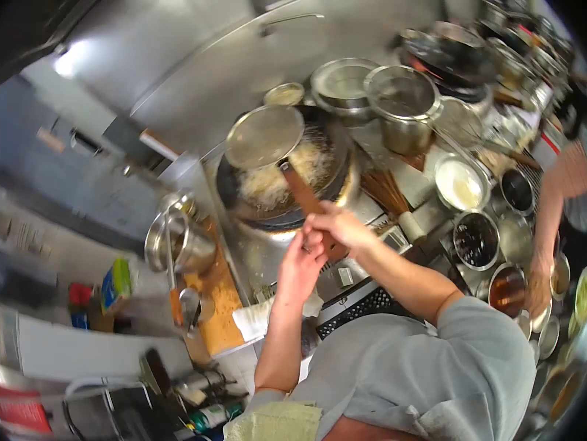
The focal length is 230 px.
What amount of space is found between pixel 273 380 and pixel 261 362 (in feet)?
0.142

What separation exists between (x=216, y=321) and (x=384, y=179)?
0.725 metres

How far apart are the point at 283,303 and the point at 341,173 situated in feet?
1.453

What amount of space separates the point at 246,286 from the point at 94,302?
166.2cm

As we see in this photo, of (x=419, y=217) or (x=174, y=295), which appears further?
(x=419, y=217)

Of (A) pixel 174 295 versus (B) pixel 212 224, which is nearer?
(A) pixel 174 295

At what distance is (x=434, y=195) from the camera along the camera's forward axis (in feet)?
2.042

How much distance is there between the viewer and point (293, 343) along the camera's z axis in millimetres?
379

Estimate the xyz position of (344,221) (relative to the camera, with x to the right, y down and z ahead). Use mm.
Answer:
(80, 2, 345)

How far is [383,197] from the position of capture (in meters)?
0.671

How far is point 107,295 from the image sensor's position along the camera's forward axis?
1.237 metres

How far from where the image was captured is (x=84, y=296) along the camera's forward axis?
4.105 feet

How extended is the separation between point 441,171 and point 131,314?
6.843 ft

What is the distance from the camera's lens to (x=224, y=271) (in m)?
0.767

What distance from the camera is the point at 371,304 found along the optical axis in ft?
3.937

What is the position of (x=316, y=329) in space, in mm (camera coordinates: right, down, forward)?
(149, 660, 1256)

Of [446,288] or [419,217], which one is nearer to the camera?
[446,288]

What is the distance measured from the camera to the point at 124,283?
4.263ft

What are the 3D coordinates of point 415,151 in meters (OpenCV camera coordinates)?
(0.413, -0.231, 0.653)

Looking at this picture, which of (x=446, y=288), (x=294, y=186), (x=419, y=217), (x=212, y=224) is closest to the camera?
(x=446, y=288)

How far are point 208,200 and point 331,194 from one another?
551 millimetres

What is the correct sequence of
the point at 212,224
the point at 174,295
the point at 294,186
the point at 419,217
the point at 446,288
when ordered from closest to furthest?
the point at 446,288 → the point at 294,186 → the point at 174,295 → the point at 419,217 → the point at 212,224

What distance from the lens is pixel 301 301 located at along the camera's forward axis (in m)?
0.385
